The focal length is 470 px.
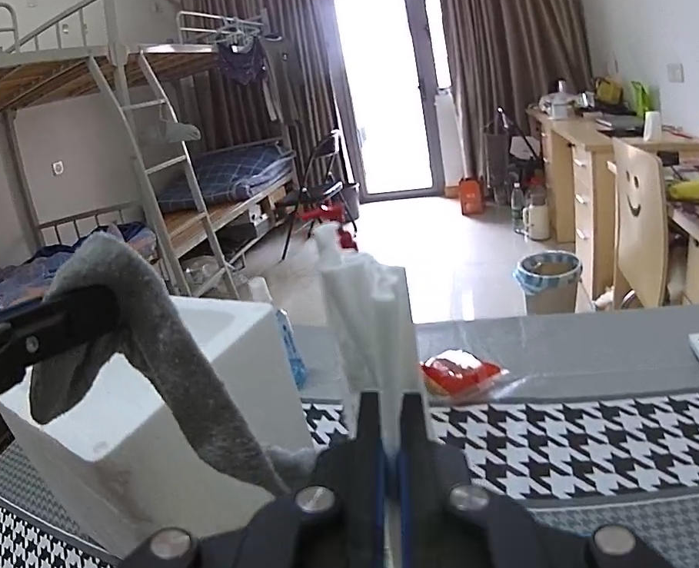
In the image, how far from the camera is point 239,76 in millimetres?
2879

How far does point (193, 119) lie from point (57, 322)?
4.36 m

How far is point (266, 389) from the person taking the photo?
1.066 feet

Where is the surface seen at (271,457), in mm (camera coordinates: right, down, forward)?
(-29, 62, 160)

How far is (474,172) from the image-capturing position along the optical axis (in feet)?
11.98

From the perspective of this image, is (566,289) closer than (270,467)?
No

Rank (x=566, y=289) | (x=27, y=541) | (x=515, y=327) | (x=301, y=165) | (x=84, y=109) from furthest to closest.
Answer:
(x=301, y=165), (x=84, y=109), (x=566, y=289), (x=515, y=327), (x=27, y=541)

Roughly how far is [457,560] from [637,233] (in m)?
1.24

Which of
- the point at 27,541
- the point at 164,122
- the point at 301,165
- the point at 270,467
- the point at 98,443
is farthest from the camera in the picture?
the point at 301,165

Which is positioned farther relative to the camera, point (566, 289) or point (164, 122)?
point (164, 122)

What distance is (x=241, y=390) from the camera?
0.30 metres

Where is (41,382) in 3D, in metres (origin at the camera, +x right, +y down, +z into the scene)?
(-0.114, 0.035, 0.144)

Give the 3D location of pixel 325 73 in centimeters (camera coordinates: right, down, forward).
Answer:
(-22.2, -174.9, 365.6)

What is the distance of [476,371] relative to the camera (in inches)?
17.23

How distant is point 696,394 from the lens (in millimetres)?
356

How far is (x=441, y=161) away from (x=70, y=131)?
2.96m

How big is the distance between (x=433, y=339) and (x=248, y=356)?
30.0cm

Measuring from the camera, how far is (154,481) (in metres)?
0.23

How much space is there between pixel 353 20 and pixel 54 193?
273.9cm

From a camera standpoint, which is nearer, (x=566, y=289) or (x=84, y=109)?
(x=566, y=289)

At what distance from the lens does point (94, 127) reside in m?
2.88

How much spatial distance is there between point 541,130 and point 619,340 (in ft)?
9.10

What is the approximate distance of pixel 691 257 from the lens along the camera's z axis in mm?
803
